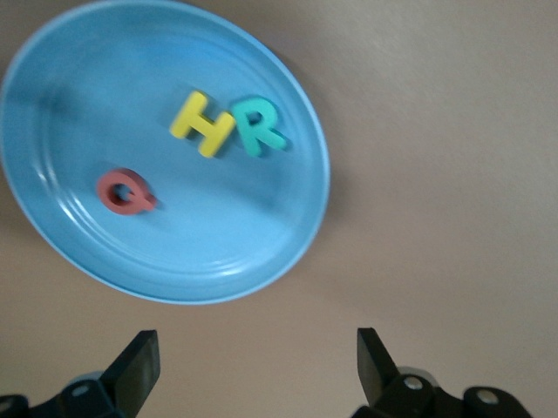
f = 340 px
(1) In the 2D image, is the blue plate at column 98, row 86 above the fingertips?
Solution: yes
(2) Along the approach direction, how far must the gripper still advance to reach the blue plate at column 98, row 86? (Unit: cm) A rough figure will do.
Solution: 5
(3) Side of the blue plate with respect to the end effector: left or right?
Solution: left
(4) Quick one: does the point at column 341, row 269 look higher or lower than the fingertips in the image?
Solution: higher
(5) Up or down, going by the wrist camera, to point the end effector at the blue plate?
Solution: up
